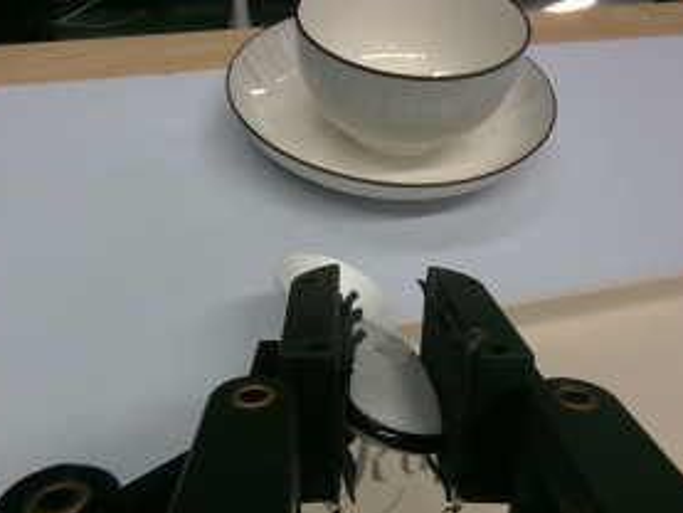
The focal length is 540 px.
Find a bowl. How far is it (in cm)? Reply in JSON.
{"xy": [432, 80], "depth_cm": 22.4}
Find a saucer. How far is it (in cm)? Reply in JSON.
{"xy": [299, 139], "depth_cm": 30.0}
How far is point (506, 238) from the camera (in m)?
0.269
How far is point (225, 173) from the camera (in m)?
0.290
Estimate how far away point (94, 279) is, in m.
0.240
